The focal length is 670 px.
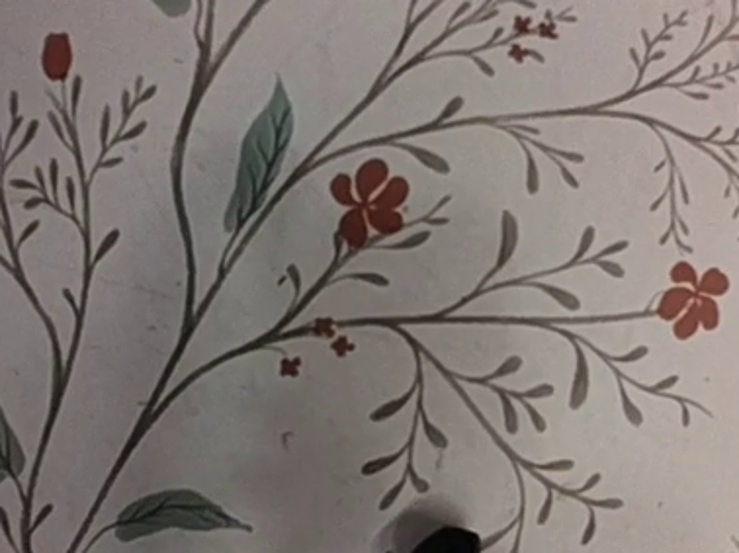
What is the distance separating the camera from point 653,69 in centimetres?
13.0

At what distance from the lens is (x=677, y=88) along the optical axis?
5.14 inches

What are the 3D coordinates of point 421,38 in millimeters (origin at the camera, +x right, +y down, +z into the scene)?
(10, -46, 123)

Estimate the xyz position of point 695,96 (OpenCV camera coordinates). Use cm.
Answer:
(7.1, -4.0, 13.1)

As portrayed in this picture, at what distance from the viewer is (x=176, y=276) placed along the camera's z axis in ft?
0.391

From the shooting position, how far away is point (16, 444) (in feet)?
0.381

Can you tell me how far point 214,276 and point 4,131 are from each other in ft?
0.165

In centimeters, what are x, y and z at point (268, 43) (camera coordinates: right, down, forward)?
(-1.9, -4.4, 11.9)

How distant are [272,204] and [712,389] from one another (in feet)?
0.340

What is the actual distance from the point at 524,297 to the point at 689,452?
55 mm

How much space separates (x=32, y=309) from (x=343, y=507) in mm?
72

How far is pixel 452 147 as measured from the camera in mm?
125

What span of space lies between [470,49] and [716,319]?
79 mm

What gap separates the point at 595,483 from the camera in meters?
0.133

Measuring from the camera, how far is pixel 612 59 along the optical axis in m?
0.128

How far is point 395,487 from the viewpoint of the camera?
127 millimetres

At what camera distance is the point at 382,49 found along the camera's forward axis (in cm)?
12.2

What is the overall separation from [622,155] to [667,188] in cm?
1.3
